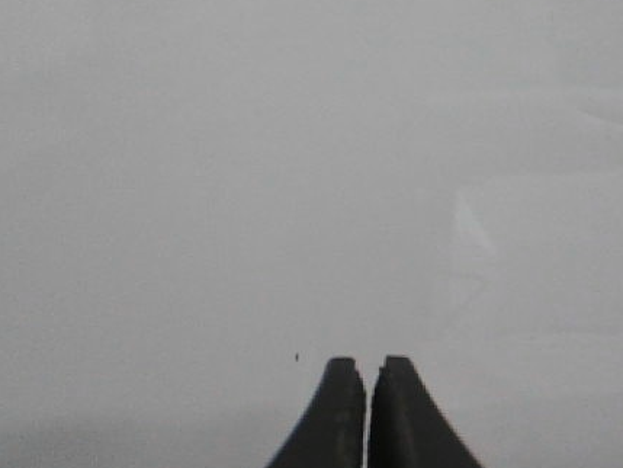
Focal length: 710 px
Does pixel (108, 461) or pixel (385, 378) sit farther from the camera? When pixel (108, 461) and pixel (385, 378) are compared by camera distance, the farther is pixel (108, 461).
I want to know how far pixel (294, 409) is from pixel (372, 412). Pixel (294, 409) and pixel (372, 412) are 13.8 cm apart.
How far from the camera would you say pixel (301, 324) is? The distance from the camera to pixel (301, 324) is 22.4 cm.
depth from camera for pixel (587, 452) Measured from the camera, pixel (587, 452) is 22.8 cm away.
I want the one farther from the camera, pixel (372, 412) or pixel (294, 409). Of pixel (372, 412) and pixel (294, 409), the one with the larger depth is pixel (294, 409).
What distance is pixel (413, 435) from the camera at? The distance between the lens and pixel (413, 435) is 8.8 cm.
